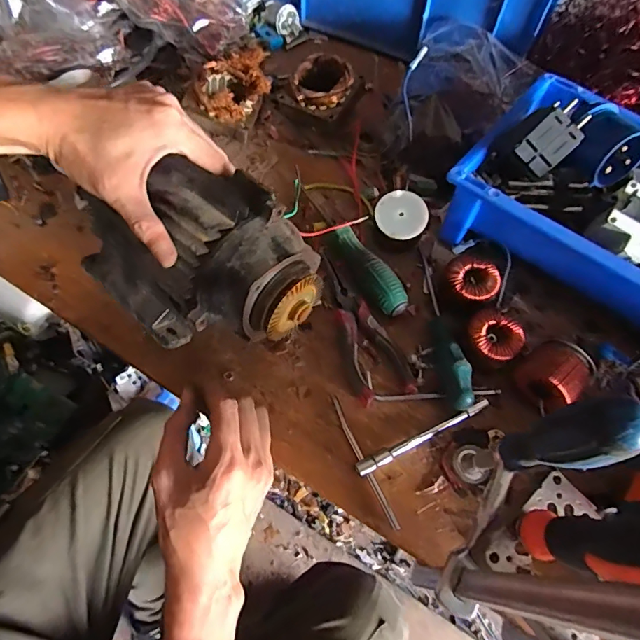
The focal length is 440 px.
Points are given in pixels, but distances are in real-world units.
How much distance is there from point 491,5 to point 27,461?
0.863 metres

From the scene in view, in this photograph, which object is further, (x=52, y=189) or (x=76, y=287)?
(x=52, y=189)

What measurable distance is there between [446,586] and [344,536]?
2.639 ft

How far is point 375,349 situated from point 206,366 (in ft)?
0.506

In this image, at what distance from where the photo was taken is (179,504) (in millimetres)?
305

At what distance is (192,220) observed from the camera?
0.298 m

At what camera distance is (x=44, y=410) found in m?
0.628

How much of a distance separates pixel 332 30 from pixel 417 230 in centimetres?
41.6

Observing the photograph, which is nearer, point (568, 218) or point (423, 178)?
point (568, 218)

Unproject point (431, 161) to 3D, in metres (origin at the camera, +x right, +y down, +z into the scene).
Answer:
(0.124, -0.176, 0.489)

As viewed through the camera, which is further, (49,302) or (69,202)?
(69,202)

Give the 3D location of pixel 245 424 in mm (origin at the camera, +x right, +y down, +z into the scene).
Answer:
(-56, 79, 331)

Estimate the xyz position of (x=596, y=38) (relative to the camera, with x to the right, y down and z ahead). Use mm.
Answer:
(317, -322, 502)

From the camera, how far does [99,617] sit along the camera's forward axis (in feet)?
1.545

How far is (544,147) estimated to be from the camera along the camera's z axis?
0.387 metres

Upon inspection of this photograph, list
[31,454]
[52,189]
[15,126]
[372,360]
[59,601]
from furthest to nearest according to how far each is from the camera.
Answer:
[31,454] > [52,189] > [59,601] > [372,360] > [15,126]

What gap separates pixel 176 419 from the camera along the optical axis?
335 millimetres

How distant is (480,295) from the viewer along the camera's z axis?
1.299ft

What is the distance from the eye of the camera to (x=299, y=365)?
1.320ft

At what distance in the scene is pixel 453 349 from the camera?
38.5 cm

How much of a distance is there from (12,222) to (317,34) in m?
0.496

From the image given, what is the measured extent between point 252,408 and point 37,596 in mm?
327

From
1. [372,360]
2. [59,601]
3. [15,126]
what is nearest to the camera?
[15,126]
